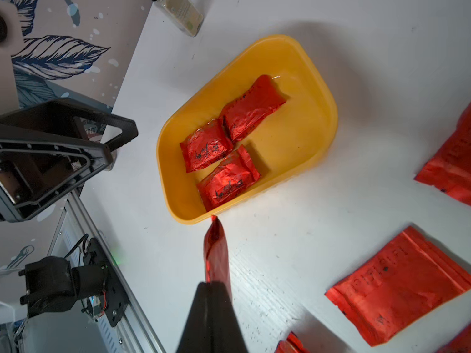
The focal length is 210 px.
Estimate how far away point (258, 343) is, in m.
0.273
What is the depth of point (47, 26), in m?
0.483
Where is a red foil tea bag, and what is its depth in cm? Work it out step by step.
Location: (409, 279)
Edges: (355, 325), (444, 254)
Span in the image = sqrt((444 - 355)^2 + (325 - 254)^2) = 114 px
Real span ≈ 10.1 cm
Depth = focal length * real span / span in the image = 210 * 10.1 / 114 = 18.6 cm
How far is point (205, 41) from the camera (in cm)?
41.0
